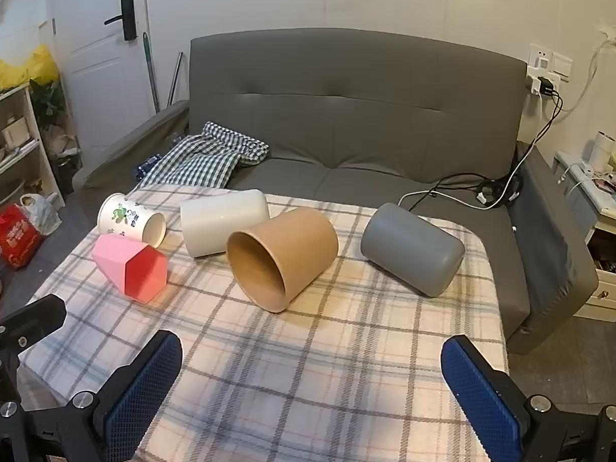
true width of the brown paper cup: 0.073 metres
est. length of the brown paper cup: 0.115 metres
